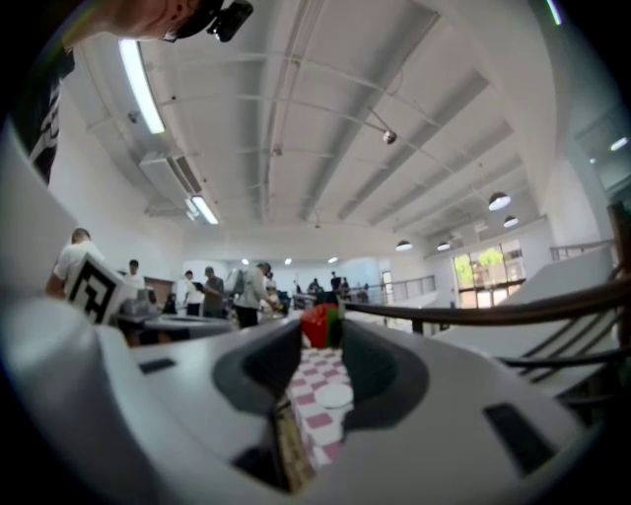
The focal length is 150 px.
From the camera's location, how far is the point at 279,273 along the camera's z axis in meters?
4.520

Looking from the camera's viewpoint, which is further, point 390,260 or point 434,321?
point 390,260

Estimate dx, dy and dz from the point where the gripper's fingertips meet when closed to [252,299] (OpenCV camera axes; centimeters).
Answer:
(-96.7, 67.2, 186.0)

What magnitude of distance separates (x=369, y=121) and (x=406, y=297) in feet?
17.488

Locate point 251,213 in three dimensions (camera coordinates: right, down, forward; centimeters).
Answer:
(-201.5, -105.1, 406.0)

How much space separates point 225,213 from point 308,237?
8.471ft

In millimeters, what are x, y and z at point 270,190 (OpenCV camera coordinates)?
(-1087, -1277, 3018)

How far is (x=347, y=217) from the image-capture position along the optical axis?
4.811 meters

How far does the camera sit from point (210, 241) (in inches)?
154.63

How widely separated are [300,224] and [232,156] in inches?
111.35

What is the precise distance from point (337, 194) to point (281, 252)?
7.667ft

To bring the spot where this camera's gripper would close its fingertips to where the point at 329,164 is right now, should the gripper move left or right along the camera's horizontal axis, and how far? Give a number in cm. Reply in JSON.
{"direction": "right", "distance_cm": 19.9}

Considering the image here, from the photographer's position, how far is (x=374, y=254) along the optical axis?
4889 millimetres

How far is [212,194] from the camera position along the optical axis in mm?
2929

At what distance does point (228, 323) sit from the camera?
0.452 ft

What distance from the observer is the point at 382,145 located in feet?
7.766

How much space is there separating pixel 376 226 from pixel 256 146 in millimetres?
4394

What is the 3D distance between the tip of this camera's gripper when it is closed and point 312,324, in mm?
5

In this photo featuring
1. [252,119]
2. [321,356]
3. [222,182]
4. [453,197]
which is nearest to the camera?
[321,356]

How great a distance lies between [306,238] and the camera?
4611mm

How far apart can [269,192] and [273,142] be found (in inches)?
50.66

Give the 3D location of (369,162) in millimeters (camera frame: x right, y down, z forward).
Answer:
(1033, -1841, 2784)

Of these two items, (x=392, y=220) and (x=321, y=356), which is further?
(x=392, y=220)

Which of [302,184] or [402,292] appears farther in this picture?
[402,292]

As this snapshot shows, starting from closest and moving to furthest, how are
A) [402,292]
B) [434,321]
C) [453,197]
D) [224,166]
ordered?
[434,321], [224,166], [453,197], [402,292]

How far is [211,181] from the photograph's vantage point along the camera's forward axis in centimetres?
256.5

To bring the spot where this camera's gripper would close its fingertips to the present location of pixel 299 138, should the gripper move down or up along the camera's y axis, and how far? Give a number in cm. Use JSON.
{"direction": "up", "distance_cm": 188.3}
